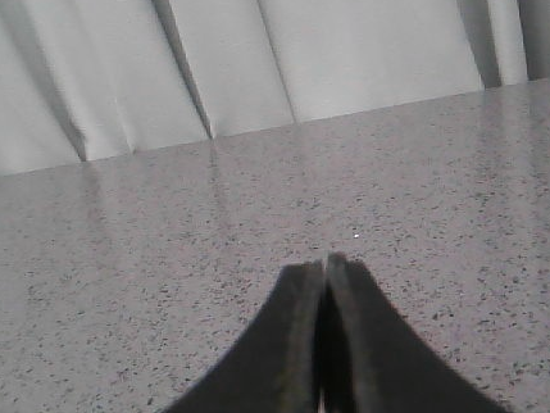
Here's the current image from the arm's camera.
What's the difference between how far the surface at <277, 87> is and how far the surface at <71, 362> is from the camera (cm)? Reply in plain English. Along the viewing axis, the surface at <277, 87> lies beyond the surface at <71, 362> by 30.1 centimetres.
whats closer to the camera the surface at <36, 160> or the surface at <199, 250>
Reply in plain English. Checking the surface at <36, 160> against the surface at <199, 250>, the one with less depth is the surface at <199, 250>.
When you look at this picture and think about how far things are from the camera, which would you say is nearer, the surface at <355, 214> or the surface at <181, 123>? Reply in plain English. When the surface at <355, 214> and the surface at <181, 123> are compared by distance to the camera, the closer is the surface at <355, 214>.
